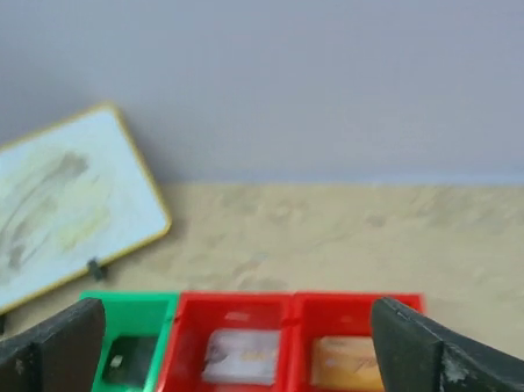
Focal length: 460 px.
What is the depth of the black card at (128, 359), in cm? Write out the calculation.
Actual size ≈ 5.7 cm
Opposite edges: (122, 384), (135, 336)
Size in the image = √((135 - 122)² + (384 - 336)²) = 50 px
Depth = focal length · actual size / size in the image = 460 · 5.7 / 50 = 52.4 cm
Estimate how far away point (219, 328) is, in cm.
50.8
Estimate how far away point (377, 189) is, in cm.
62.0
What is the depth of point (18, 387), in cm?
9.3
